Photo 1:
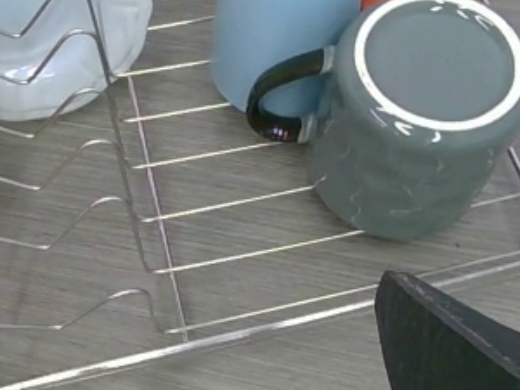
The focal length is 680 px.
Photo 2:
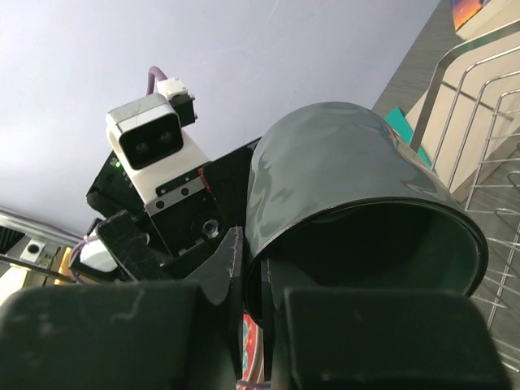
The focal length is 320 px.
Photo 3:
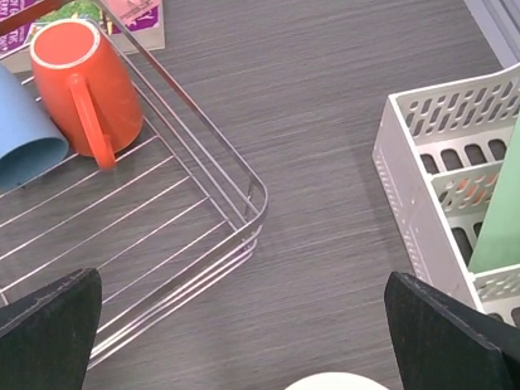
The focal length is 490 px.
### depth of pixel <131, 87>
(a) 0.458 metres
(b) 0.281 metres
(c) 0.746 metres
a

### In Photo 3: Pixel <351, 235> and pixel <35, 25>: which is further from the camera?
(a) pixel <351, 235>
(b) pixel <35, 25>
b

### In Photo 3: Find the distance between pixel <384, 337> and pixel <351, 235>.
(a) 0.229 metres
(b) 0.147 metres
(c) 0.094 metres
c

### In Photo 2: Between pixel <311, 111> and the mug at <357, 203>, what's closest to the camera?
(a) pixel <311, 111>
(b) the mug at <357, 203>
b

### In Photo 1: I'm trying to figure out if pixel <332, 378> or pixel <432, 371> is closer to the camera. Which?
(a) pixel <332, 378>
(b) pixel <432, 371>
b

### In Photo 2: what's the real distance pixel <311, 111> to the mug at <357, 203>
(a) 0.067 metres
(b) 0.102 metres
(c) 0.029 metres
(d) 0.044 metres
a

